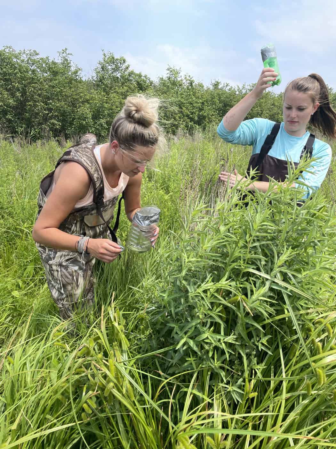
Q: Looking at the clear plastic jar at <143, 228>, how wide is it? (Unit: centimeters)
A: approx. 9.1 centimeters
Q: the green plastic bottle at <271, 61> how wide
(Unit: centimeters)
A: approx. 6.5 centimeters
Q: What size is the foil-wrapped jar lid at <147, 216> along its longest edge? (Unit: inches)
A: approx. 4.3 inches
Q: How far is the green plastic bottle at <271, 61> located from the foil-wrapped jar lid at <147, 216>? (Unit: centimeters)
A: approx. 93.0 centimeters
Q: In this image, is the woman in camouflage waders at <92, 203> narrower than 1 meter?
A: yes
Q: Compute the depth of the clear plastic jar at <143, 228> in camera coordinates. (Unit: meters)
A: approx. 1.339 meters
